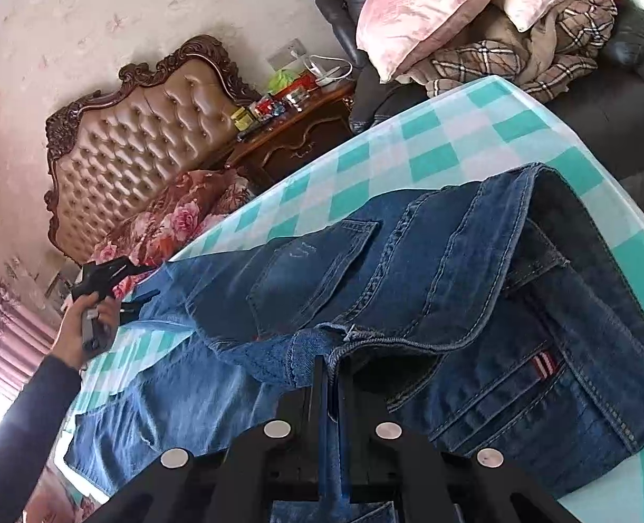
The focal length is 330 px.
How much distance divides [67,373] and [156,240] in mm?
903

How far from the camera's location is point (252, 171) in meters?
1.257

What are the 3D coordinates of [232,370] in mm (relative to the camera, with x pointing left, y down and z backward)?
(88, 105, -298)

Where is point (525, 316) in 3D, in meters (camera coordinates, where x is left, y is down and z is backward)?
(-0.114, 0.029, -0.157)

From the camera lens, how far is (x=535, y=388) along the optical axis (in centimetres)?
13.2

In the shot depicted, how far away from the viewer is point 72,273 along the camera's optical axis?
7.749 feet

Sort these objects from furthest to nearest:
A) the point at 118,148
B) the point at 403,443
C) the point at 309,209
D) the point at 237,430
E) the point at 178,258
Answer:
the point at 118,148
the point at 178,258
the point at 309,209
the point at 237,430
the point at 403,443

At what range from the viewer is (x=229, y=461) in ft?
0.207

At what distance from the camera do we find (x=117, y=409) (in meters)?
0.441

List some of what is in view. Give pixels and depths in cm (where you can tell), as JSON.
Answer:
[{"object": "black armchair", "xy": [633, 95]}, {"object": "dark wooden nightstand", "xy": [296, 137], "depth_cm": 115.2}, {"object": "teal-and-white checked tablecloth", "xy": [433, 158], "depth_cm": 36.0}, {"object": "tufted headboard", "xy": [143, 147], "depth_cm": 159.8}]

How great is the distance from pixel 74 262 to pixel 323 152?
8.178 feet

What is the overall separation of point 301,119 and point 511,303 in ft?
3.626

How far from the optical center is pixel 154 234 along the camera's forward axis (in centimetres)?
120.0

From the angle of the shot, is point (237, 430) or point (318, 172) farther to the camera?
point (318, 172)

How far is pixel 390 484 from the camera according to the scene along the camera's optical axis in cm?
6.0

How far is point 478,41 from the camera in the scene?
55.8cm

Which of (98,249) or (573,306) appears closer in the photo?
(573,306)

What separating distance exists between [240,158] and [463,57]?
90.4 cm
